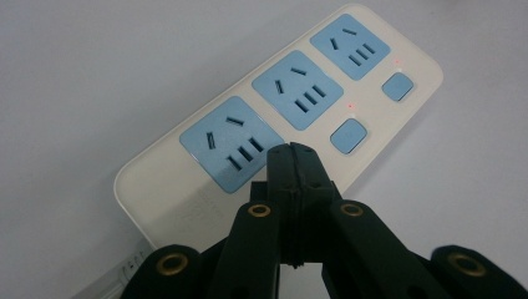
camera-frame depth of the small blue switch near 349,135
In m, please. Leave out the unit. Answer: 0.125
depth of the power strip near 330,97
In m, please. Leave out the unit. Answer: 0.130
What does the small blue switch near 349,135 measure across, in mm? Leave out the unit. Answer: 11
